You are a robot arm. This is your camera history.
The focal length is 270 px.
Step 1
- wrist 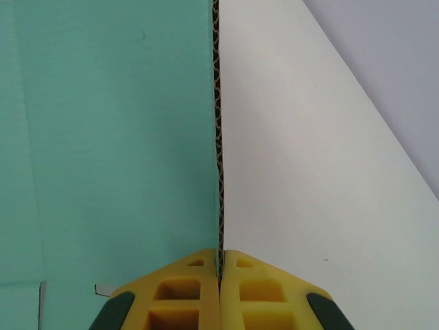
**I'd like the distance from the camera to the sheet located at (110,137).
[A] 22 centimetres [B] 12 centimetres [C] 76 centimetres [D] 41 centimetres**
B

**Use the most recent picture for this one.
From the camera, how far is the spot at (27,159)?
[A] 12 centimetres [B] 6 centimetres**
A

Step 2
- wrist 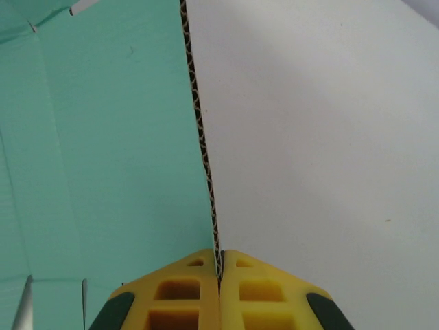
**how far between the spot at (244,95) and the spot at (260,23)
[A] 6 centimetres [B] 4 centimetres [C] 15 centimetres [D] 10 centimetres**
D

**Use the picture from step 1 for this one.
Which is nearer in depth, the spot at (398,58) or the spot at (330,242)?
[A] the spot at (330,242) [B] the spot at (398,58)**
A

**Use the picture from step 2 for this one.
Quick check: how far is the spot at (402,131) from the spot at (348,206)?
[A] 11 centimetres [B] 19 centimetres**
A

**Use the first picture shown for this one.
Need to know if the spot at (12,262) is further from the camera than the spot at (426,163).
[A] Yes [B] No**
B

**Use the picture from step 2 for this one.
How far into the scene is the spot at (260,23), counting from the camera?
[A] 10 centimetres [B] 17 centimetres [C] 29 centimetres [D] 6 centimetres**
C

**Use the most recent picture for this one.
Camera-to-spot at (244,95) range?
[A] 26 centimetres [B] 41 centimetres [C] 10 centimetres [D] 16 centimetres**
A

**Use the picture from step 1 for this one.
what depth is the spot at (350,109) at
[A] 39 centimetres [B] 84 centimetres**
A

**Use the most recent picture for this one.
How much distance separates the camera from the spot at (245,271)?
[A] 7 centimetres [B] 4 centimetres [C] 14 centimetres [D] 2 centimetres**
A

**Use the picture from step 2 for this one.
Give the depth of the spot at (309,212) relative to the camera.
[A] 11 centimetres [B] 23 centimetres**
B

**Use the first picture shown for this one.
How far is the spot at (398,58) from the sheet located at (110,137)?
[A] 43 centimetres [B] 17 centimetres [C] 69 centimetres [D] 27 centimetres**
A

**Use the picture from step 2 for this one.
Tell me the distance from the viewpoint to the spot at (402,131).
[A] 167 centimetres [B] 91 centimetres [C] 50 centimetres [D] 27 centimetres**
D

